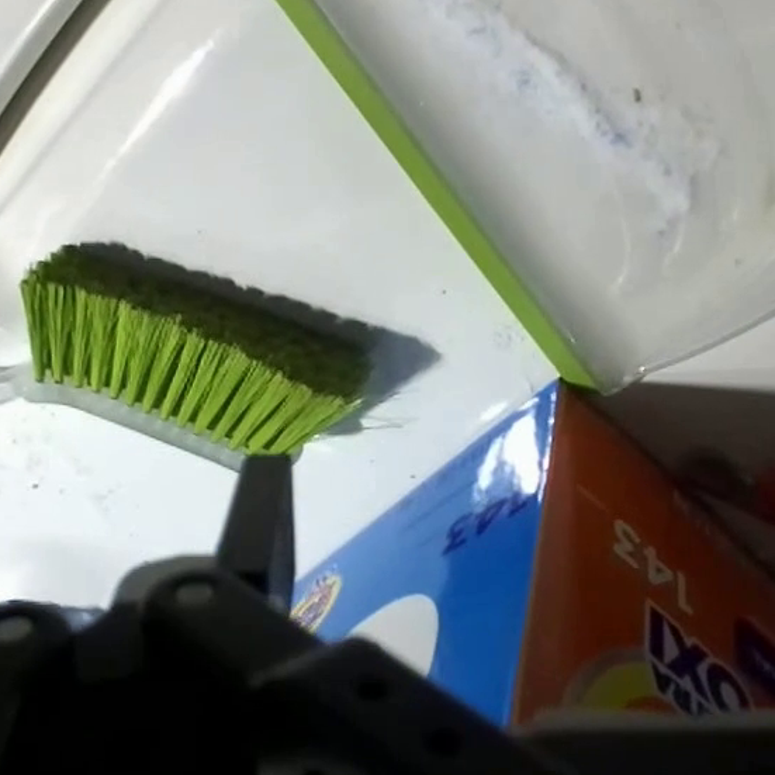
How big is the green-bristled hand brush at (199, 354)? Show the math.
True size ~ 13.9 cm
Edges: (21, 291), (354, 409)
Size in pixels = sqrt((354 - 21)**2 + (409 - 291)**2) = 353 px
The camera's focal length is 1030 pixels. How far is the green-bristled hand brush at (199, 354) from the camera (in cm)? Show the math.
Depth = focal length * true size / size in pixels = 1030 * 13.9 / 353 = 40.6 cm
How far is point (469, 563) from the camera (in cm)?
35.3
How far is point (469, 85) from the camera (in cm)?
35.6
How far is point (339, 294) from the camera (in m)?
0.412
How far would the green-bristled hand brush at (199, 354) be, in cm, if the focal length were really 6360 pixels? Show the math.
Depth = focal length * true size / size in pixels = 6360 * 13.9 / 353 = 250.4 cm
